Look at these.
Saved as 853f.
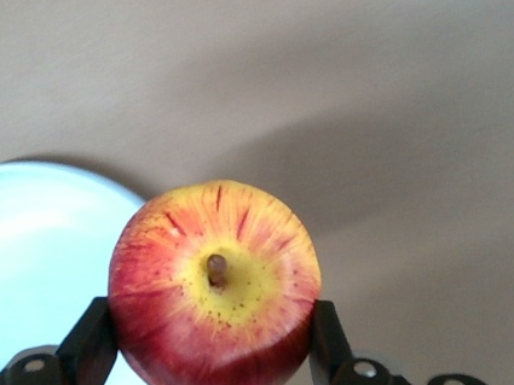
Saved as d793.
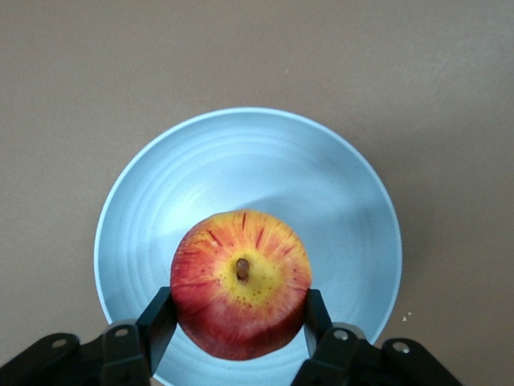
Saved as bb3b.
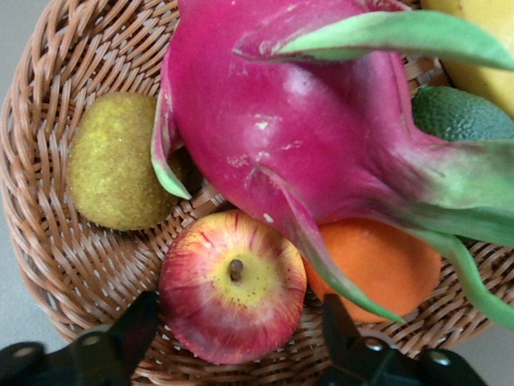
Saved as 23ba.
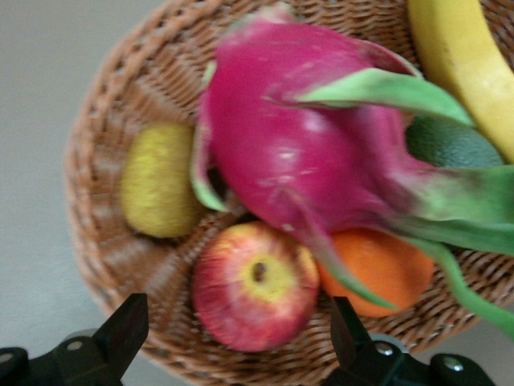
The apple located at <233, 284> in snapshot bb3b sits 134 millimeters from the camera.
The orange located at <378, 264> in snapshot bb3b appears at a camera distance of 139 millimeters.
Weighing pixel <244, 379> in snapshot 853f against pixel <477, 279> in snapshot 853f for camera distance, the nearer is pixel <244, 379> in snapshot 853f.
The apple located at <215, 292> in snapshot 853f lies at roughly 139 millimeters from the camera.
